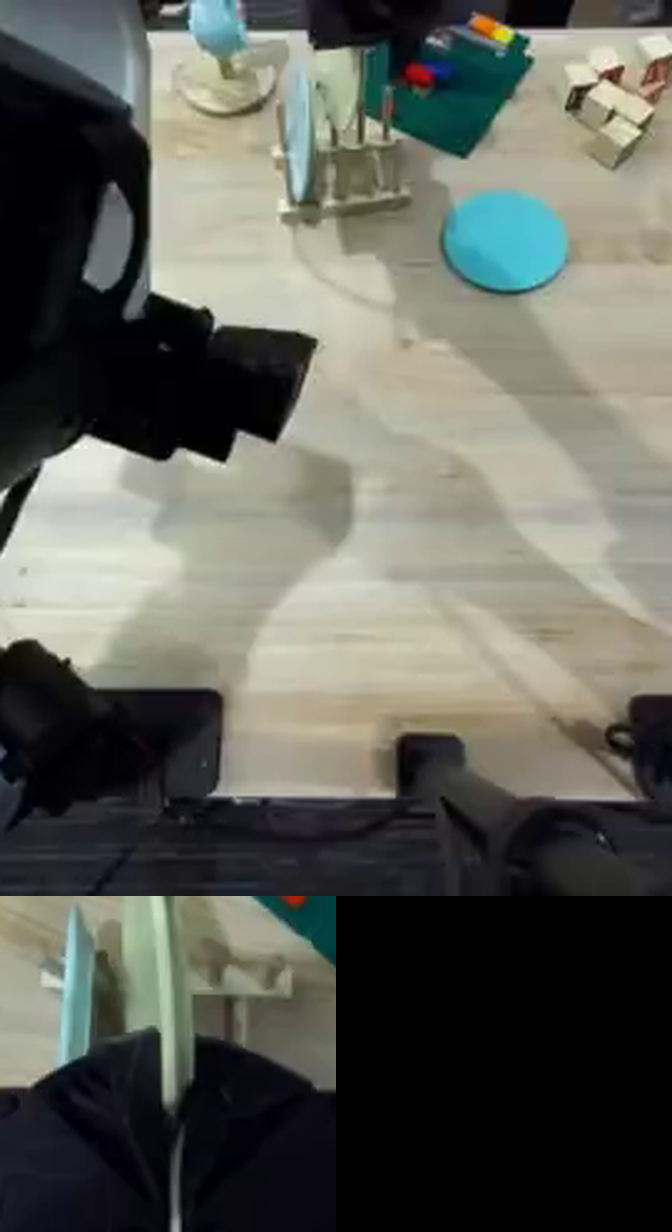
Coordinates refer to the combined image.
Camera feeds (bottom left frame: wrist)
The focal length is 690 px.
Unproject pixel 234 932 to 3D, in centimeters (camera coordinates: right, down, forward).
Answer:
(3.5, -6.9, 35.8)

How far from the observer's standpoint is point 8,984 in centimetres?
36.4

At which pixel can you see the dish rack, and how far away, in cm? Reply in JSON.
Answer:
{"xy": [249, 988], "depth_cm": 34.2}

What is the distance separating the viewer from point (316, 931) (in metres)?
0.352

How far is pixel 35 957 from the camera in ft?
1.194

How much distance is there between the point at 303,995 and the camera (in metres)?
0.356

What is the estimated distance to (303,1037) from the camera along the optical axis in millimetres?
356

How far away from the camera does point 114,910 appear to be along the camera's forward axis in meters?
0.361

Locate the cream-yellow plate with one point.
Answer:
(145, 953)

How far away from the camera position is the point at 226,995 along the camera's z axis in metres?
0.344

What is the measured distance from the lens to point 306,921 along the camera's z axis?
1.157 feet
